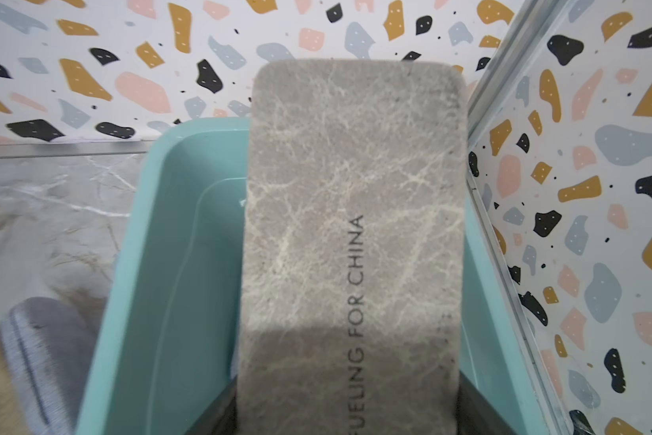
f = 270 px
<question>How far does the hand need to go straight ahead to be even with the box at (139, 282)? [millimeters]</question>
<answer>~58 mm.</answer>
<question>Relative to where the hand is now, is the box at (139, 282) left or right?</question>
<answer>Left.</answer>
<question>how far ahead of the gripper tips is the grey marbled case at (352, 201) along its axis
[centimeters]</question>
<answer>~0.6 cm.</answer>
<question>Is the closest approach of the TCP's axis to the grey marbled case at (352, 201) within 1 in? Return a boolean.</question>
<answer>False</answer>
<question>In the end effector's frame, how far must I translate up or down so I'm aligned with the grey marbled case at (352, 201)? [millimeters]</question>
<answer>62 mm up.</answer>
